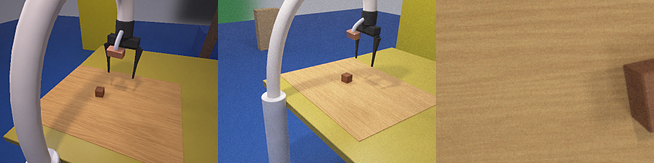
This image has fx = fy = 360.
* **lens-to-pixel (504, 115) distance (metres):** 0.23
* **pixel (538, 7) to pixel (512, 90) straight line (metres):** 0.05
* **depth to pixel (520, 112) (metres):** 0.23
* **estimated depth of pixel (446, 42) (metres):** 0.22
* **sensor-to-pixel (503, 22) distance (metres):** 0.22
